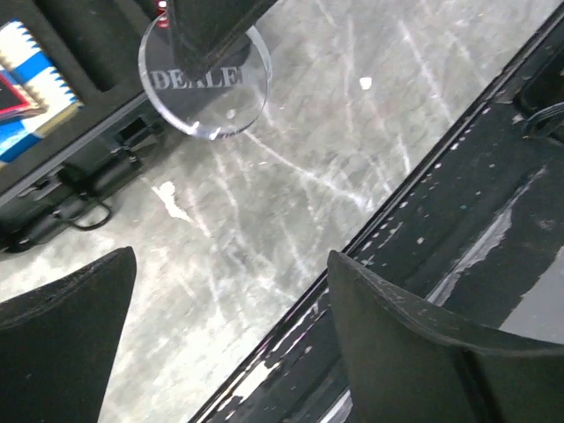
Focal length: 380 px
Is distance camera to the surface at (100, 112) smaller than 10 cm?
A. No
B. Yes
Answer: A.
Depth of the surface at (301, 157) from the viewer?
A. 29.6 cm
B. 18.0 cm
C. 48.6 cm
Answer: A.
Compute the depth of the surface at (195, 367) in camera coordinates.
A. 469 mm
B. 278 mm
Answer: B.
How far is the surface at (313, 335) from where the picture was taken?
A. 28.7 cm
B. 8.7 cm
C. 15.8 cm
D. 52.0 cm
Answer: A.
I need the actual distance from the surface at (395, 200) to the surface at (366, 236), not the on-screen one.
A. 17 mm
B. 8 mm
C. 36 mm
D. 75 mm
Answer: C.
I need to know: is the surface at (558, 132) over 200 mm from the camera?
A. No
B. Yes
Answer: B.
